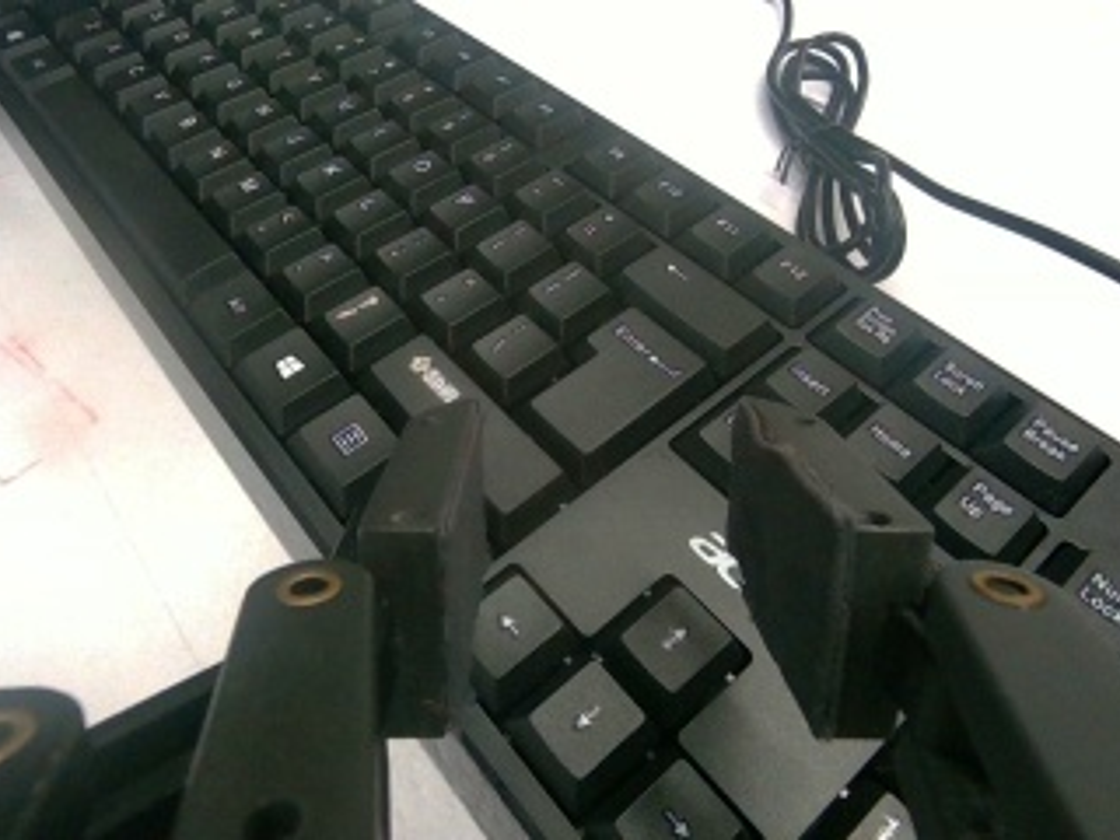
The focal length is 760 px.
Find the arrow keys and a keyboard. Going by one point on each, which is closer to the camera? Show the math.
Arrow keys: at (624, 638), depth ≈ 12.1 cm
Keyboard: at (379, 173), depth ≈ 19.7 cm
Depths: 12.1 < 19.7
Closer to the camera: arrow keys
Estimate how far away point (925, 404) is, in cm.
14.7
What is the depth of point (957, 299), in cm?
19.5
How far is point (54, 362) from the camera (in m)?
0.18
